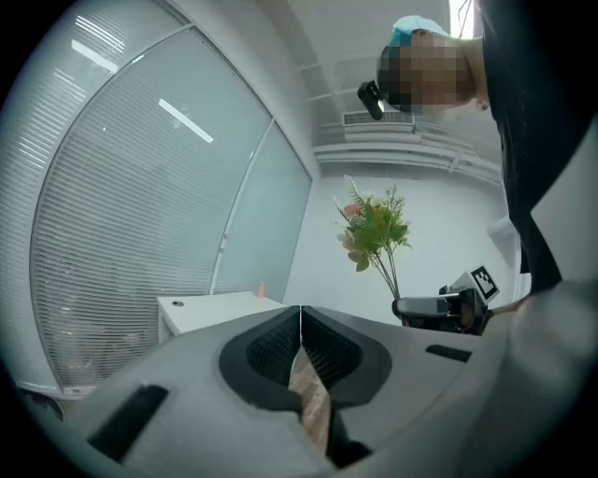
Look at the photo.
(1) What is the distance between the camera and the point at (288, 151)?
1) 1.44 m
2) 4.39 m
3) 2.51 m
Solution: 1)
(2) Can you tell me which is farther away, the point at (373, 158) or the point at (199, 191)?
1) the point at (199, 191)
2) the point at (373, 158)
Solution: 2)
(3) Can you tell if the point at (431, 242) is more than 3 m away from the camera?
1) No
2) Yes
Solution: 1)
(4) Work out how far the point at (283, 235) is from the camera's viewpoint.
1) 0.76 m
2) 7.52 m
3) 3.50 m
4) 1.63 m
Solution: 4)
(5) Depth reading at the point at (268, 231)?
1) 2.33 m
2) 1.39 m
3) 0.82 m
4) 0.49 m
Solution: 2)
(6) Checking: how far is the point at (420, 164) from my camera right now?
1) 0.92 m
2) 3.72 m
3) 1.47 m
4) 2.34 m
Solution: 3)
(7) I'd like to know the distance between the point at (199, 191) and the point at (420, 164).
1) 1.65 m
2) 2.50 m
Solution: 2)
